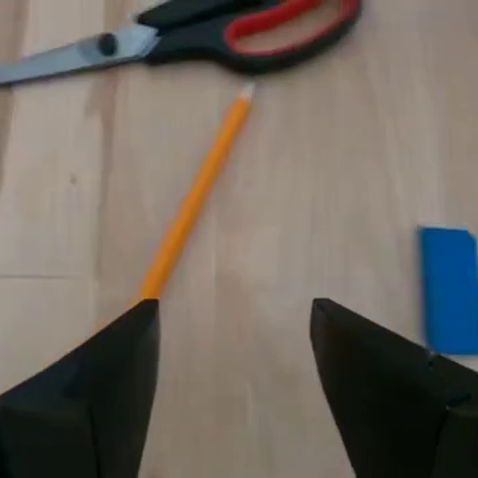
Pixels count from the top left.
Where, left or right, would the blue eraser be in a left-right mirrored copy of the picture?
Answer: left
If the blue eraser were reflected across the gripper in the camera view, which side of the gripper would it end up on, left or right?
Answer: left
